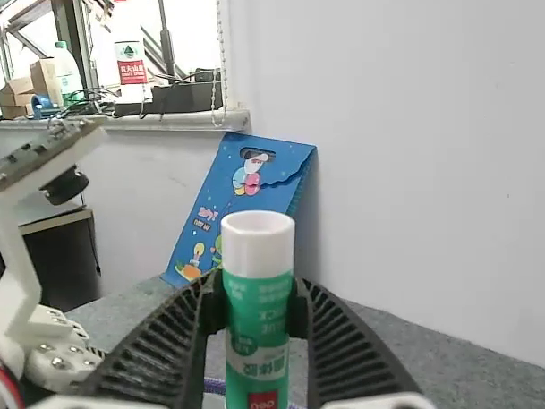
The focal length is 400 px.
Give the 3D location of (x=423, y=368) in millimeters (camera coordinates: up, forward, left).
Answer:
(-177, 433, -163)

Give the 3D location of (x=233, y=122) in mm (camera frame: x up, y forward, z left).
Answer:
(135, 663, 64)

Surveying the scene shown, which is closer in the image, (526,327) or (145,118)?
(526,327)

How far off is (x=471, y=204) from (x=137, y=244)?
86.4 cm

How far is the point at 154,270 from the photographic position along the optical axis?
103.6 centimetres

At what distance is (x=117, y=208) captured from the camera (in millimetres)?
1120

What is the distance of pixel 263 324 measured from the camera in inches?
4.91

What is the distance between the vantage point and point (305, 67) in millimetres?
565

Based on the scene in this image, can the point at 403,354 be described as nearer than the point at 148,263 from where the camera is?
Yes

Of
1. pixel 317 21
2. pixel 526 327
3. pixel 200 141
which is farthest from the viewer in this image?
pixel 200 141

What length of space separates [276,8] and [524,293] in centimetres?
48.6

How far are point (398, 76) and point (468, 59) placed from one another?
7.9 cm

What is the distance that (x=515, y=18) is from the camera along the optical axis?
0.381 meters

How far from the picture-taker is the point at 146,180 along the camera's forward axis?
0.977 m

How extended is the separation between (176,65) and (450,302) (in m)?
0.742

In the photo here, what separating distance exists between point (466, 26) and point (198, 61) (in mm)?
586

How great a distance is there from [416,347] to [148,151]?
719 mm

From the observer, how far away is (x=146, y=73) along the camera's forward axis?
0.986 m

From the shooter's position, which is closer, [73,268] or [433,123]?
[433,123]

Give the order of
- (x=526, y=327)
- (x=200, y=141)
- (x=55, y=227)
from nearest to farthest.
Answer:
(x=526, y=327) < (x=200, y=141) < (x=55, y=227)

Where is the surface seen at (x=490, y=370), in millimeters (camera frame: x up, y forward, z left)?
(-175, 419, -230)

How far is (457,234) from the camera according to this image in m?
0.458

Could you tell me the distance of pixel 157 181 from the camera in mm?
943
